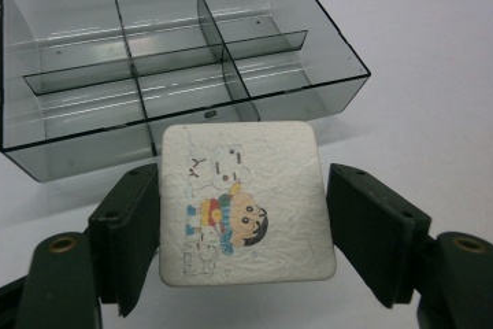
**Question:** In the real world, how wide is the square white coaster seen at x=245, y=222, in millimeters? Number only.
**Answer:** 52

**Question:** what is distance of the square white coaster seen at x=245, y=222 to the camera
Give it in millimeters. Number only.
**Answer:** 91

